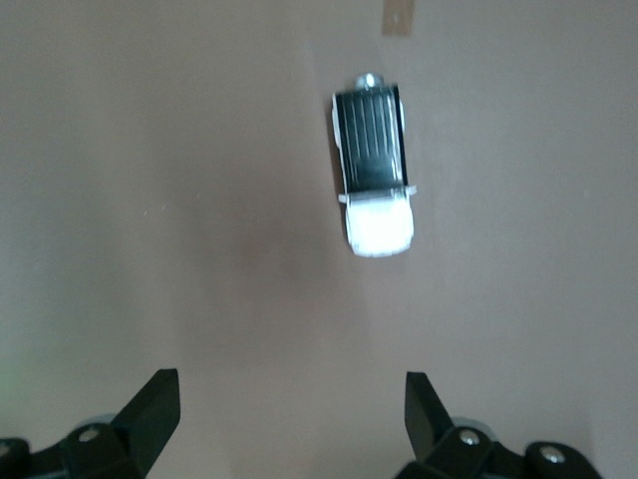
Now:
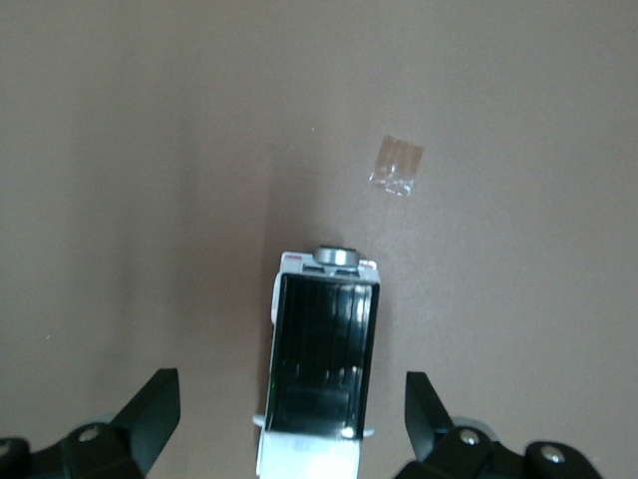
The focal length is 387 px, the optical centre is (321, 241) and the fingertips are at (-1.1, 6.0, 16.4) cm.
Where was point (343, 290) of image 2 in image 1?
[376, 96]
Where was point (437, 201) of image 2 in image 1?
[432, 33]
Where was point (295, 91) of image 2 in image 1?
out of view
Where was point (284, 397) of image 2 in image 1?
[354, 170]
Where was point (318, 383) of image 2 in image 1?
[374, 159]
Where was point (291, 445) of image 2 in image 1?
[366, 207]
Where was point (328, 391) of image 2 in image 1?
[380, 160]
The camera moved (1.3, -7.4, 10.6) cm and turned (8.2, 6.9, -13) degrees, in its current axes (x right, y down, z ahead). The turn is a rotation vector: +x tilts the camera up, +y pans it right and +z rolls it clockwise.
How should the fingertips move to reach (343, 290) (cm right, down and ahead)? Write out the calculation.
In image 1: (376, 96)
Lens distortion: small
Without the rotation = (376, 96) rotated by (-8.2, -6.9, 13) degrees = (352, 167)
Shift in y = 167 - 290 = -123 px
Pixels from centre = 167 - 241 = -74 px
Depth = (focal length × move down - pixels from centre × move ahead) / shift = (387 × (-7.4) - (-74) × 10.6) / (-123) = (-2863.8 - (-784.4)) / (-123) = -2079.4 / (-123) = 16.9 cm
Right of the camera = (x - centre x) × depth / focal length = (343 - 321) × 16.9 / 387 = 1.0 cm
Down from the camera = (y - centre y) × depth / focal length = (290 - 241) × 16.9 / 387 = 2.1 cm
From the fingertips = (right, down, depth) - fingertips = (1.0, 2.1, 16.9) - (-1.1, 6.0, 16.4) = (2.1, -3.9, 0.5) cm
Between the fingers? no
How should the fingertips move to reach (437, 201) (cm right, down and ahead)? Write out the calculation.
In image 1: (432, 33)
Lens distortion: small
Without the rotation = (432, 33) rotated by (-8.2, -6.9, 13) degrees = (412, 126)
Shift in y = 126 - 201 = -75 px
Pixels from centre = 126 - 241 = -115 px
Depth = (focal length × move down - pixels from centre × move ahead) / shift = (387 × (-7.4) - (-115) × 10.6) / (-75) = (-2863.8 - (-1219)) / (-75) = -1644.8 / (-75) = 21.9 cm
Right of the camera = (x - centre x) × depth / focal length = (437 - 321) × 21.9 / 387 = 6.6 cm
Down from the camera = (y - centre y) × depth / focal length = (201 - 241) × 21.9 / 387 = -2.3 cm
From the fingertips = (right, down, depth) - fingertips = (6.6, -2.3, 21.9) - (-1.1, 6.0, 16.4) = (7.7, -8.3, 5.5) cm
Between the fingers? no
